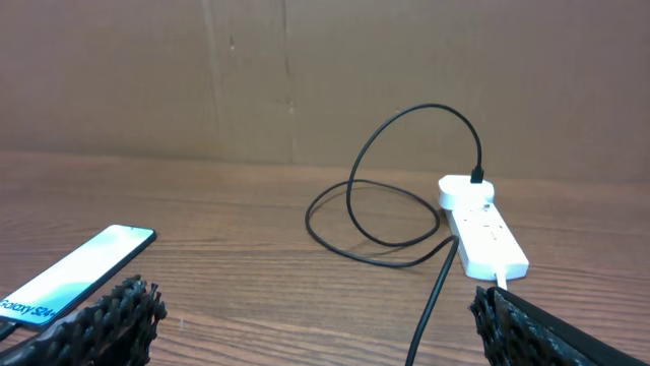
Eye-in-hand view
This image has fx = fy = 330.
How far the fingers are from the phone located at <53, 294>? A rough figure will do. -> 0.38 m
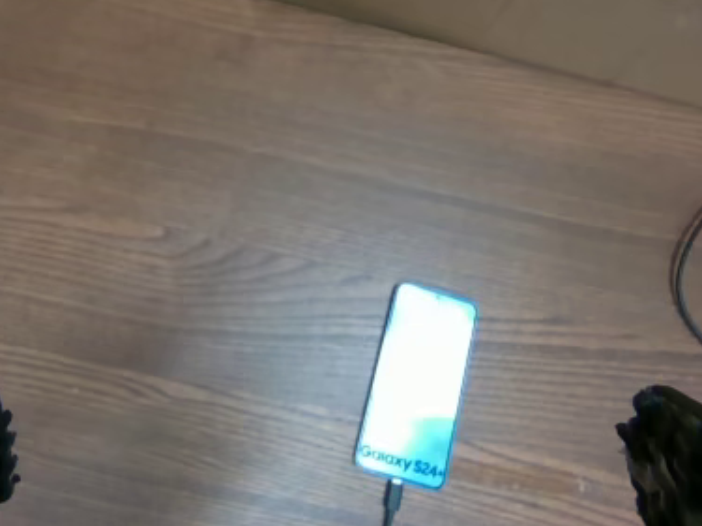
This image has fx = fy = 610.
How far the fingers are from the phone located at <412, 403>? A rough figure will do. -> 0.44 m
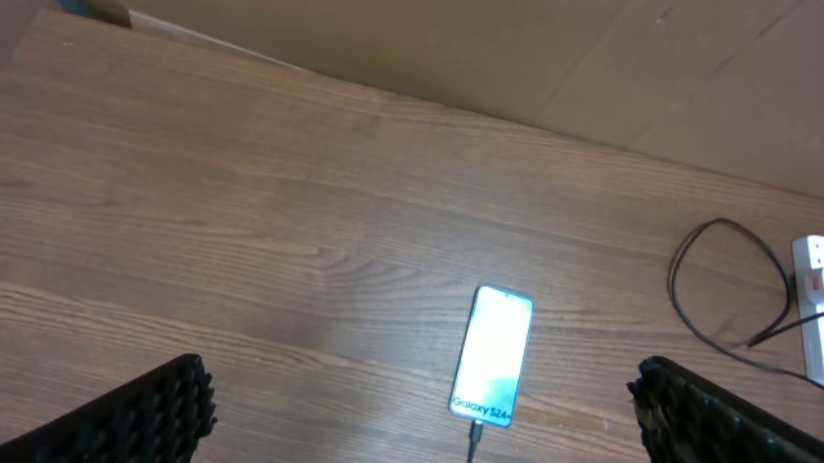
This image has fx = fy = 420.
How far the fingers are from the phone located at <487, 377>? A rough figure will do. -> 0.44 m
